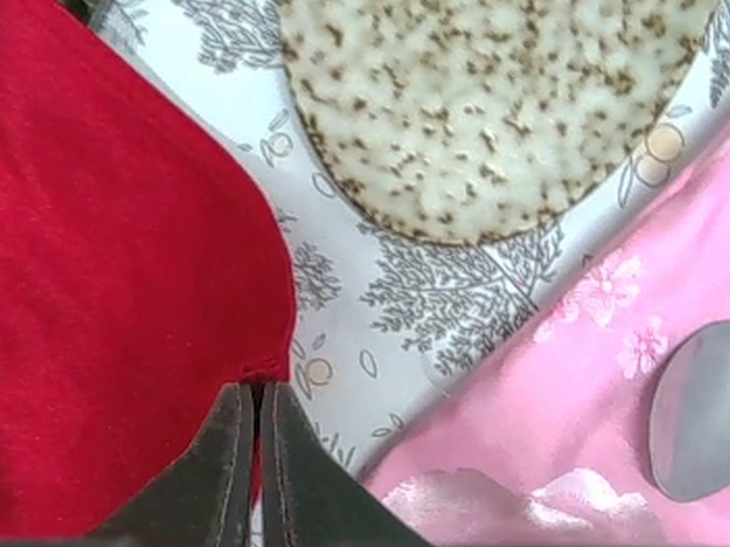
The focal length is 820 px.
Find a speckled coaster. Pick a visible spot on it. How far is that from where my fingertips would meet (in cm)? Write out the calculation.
Where the fingertips would meet: at (259, 403), depth ≈ 14.9 cm
Speckled coaster: at (514, 61), depth ≈ 21.8 cm
Forward = object depth - fingertip depth = 21.8 - 14.9 = 6.9 cm
Right of the fingertips ≈ 6.8 cm
Down from the fingertips ≈ -8.3 cm
Distance = √(forward² + right² + down²) = √(6.9² + 6.8² + (-8.3)²) = 12.8 cm
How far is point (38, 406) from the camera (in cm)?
22.2
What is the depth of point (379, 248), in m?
0.23
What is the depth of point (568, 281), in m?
0.23
